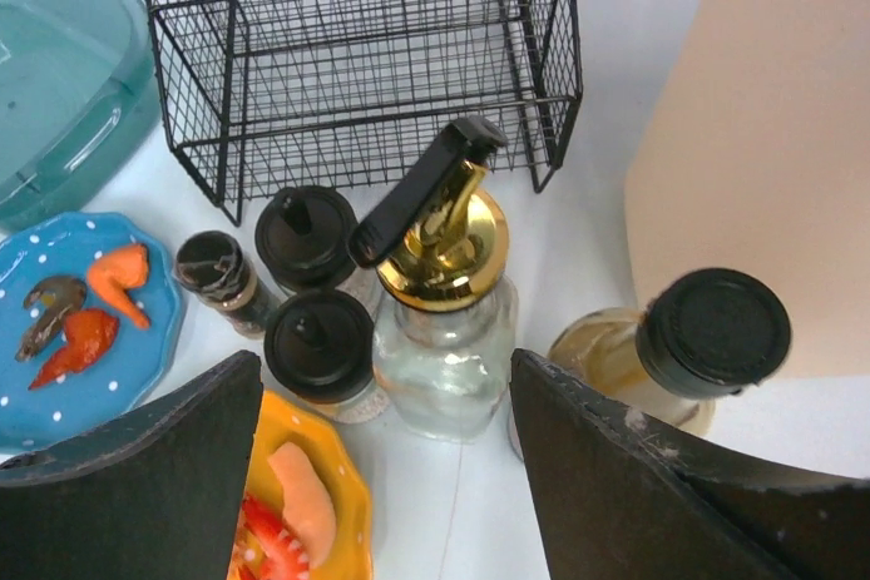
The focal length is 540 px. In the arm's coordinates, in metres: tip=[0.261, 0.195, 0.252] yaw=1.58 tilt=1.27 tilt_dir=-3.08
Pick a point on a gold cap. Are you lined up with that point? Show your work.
Gold cap: at (428, 238)
Going straight down, the gripper lands at: (442, 458)
Error right in the picture ≈ 0.016 m (measured in the arm's xy plane; from this camera angle, the point appears left of the landing spot)
Error up in the picture ≈ 0.018 m
Picture right, in the arm's axes = (cos(yaw), sin(yaw)) = (cos(1.58), sin(1.58)) = (-0.009, 1.000)
Picture up, in the arm's axes = (-sin(yaw), cos(yaw)) = (-1.000, -0.009)
Move = error right · picture right + error up · picture up = 0.016 · (-0.009, 1.000) + 0.018 · (-1.000, -0.009) = (-0.018, 0.016) m
New position = tip + move = (0.261, 0.195) + (-0.018, 0.016) = (0.243, 0.211) m
Distance to move = √((-0.018)² + 0.016²) = 0.024 m
Lined up (within 0.02 m)? 0.024 ≥ 0.02, so no
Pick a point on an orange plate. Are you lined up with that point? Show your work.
Orange plate: at (314, 429)
Going straight down, the gripper lands at: (442, 458)
Error right in the picture ≈ -0.085 m
Error up in the picture ≈ 0.018 m
Picture right, in the arm's axes = (cos(yaw), sin(yaw)) = (cos(1.58), sin(1.58)) = (-0.009, 1.000)
Picture up, in the arm's axes = (-sin(yaw), cos(yaw)) = (-1.000, -0.009)
Move = error right · picture right + error up · picture up = -0.085 · (-0.009, 1.000) + 0.018 · (-1.000, -0.009) = (-0.017, -0.085) m
New position = tip + move = (0.261, 0.195) + (-0.017, -0.085) = (0.244, 0.110) m
Distance to move = √((-0.017)² + (-0.085)²) = 0.087 m
Lined up (within 0.02 m)? 0.087 ≥ 0.02, so no
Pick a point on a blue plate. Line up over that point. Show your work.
Blue plate: at (15, 420)
Going straight down, the gripper lands at: (442, 458)
Error right in the picture ≈ -0.319 m
Error up in the picture ≈ 0.027 m
Picture right, in the arm's axes = (cos(yaw), sin(yaw)) = (cos(1.58), sin(1.58)) = (-0.009, 1.000)
Picture up, in the arm's axes = (-sin(yaw), cos(yaw)) = (-1.000, -0.009)
Move = error right · picture right + error up · picture up = -0.319 · (-0.009, 1.000) + 0.027 · (-1.000, -0.009) = (-0.024, -0.319) m
New position = tip + move = (0.261, 0.195) + (-0.024, -0.319) = (0.237, -0.124) m
Distance to move = √((-0.024)² + (-0.319)²) = 0.320 m
Lined up to begin with (within 0.02 m)? 0.320 ≥ 0.02, so no
